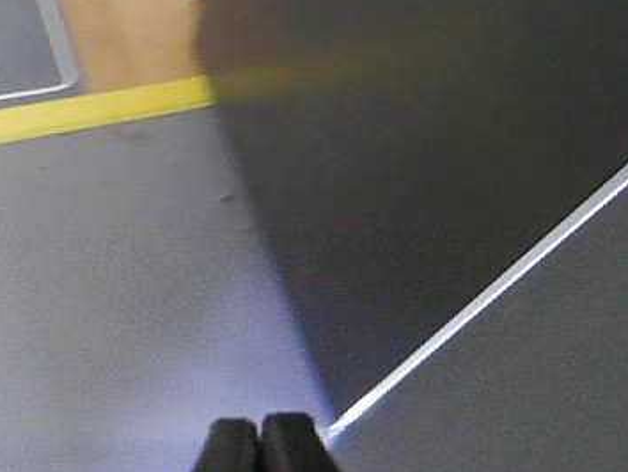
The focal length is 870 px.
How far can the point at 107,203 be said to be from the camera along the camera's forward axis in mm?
1211

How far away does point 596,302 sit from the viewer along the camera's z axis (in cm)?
61.7

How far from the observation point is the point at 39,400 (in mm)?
1078

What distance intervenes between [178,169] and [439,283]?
574 mm

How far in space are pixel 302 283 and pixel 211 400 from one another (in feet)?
0.643

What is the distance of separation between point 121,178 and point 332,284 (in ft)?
1.293

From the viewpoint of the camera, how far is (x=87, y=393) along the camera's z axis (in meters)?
1.094

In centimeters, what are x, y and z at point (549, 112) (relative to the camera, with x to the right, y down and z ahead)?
(16.0, -8.4, 60.9)

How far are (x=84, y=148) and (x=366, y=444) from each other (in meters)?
0.592

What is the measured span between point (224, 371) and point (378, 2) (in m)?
0.563

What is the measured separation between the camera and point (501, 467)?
70.5cm

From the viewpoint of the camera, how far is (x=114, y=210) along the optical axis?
1.209 meters

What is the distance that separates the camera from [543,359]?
665 mm

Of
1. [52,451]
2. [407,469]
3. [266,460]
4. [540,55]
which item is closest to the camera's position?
[266,460]

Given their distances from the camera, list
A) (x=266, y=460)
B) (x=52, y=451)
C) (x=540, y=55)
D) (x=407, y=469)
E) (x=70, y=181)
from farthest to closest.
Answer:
1. (x=70, y=181)
2. (x=52, y=451)
3. (x=407, y=469)
4. (x=540, y=55)
5. (x=266, y=460)

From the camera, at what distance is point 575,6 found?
56.2 centimetres

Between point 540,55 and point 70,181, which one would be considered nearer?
point 540,55

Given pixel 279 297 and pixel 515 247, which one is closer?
pixel 515 247

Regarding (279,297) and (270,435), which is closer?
(270,435)

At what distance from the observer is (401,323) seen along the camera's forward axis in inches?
34.41

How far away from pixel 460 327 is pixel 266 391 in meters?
0.436

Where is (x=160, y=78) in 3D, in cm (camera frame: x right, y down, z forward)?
(-23.2, -23.7, 131.1)

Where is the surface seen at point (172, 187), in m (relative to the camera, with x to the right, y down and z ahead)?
(-0.203, -0.069, 1.241)
